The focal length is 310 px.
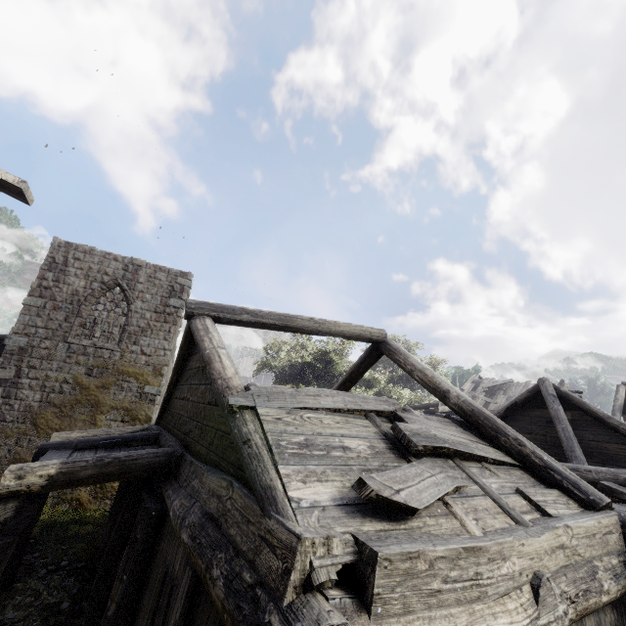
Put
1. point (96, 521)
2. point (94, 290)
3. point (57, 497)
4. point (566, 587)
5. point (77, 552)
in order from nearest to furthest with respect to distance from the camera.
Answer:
point (566, 587), point (77, 552), point (96, 521), point (57, 497), point (94, 290)

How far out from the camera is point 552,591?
9.69 feet

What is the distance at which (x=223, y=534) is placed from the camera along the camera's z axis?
2.98m

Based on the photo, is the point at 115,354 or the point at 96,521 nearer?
the point at 96,521

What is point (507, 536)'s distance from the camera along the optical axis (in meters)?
3.05

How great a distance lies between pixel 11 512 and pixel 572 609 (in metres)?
7.08

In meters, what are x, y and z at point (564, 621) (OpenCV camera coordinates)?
(2.36, 2.89, 2.93)

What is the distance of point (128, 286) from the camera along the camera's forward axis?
14.9 m

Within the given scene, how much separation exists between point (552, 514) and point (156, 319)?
50.4ft

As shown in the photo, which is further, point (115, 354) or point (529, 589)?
point (115, 354)

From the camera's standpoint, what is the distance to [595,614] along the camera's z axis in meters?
3.48

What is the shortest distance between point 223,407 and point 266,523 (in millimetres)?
1620

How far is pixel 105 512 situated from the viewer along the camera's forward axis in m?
12.2

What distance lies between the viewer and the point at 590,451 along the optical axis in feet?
37.4

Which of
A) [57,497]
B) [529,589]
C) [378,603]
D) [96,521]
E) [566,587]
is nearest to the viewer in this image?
[378,603]

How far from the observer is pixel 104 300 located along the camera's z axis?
63.1 feet

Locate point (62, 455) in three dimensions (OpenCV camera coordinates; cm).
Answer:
(-484, 275, 604)

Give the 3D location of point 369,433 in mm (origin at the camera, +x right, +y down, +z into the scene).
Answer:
(732, 1572, 4074)

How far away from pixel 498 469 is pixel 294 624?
12.8ft

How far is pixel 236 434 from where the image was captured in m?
3.41

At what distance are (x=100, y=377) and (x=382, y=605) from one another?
48.9 feet

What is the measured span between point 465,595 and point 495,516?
120cm

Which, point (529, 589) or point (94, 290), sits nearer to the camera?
point (529, 589)
